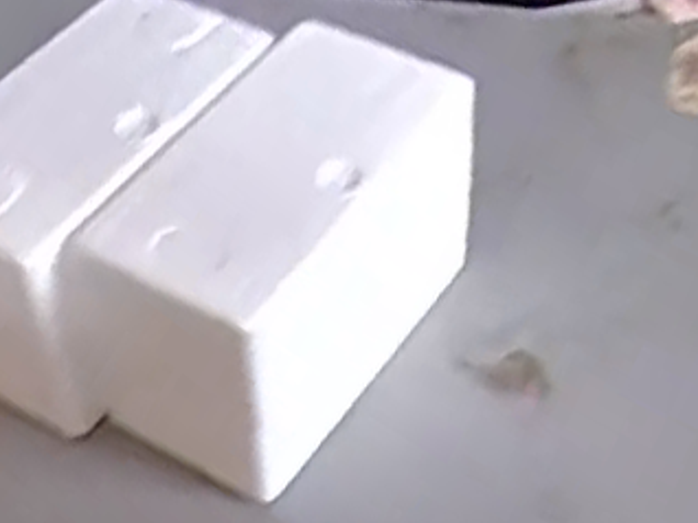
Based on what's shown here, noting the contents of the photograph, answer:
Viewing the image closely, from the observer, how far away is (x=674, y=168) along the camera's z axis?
1.025 m

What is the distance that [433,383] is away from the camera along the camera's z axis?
79.7 cm

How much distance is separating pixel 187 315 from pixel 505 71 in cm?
42.5

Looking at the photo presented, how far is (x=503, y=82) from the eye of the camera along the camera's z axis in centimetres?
103.2

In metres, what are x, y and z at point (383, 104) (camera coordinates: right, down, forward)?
(0.019, -0.090, 0.788)

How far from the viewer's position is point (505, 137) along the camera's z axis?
1037 millimetres

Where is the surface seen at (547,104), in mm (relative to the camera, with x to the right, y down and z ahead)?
(149, -118, 1036)

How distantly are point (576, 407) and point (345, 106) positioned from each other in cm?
22.5

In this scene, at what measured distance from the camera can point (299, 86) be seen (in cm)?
77.2

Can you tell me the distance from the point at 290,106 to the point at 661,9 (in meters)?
1.002

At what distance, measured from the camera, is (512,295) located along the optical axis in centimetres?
86.0

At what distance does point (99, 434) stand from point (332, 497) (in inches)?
5.80

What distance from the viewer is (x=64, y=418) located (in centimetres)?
78.5

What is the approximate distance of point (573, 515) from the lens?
2.487 feet

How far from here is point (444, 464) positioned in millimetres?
765

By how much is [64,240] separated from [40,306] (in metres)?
0.038

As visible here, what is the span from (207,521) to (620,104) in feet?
1.568

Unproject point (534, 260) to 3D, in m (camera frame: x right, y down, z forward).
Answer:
(0.118, -0.001, 0.884)
